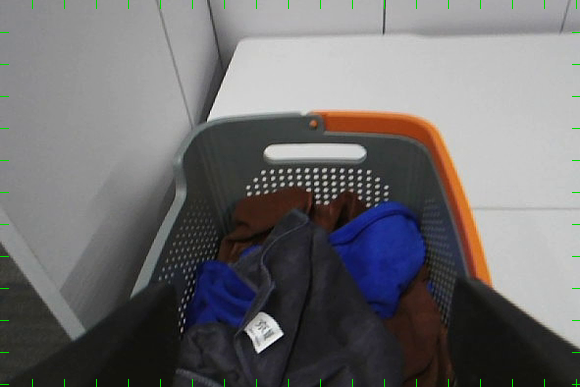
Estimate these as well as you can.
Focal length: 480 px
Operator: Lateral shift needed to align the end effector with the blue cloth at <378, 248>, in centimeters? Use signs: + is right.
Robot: 7.3
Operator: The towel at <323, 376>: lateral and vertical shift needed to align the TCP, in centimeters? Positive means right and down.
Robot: [1.2, 19.3]
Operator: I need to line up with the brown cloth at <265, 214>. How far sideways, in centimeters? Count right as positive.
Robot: -4.8
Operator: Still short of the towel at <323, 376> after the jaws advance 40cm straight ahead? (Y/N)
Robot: N
